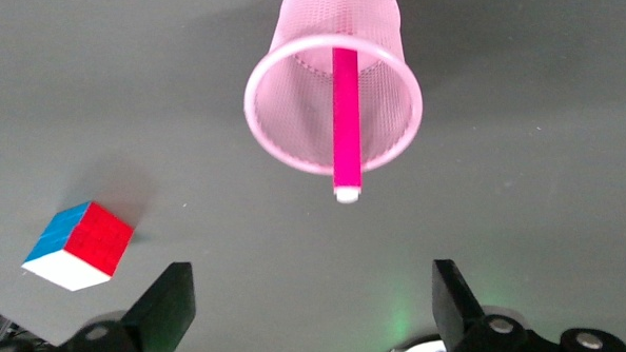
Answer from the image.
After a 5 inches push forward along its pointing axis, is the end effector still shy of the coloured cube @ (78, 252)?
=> yes
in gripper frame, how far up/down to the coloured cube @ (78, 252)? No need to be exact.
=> Go 7 centimeters down.
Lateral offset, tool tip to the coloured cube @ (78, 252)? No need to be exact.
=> Something like 24 centimeters to the left.
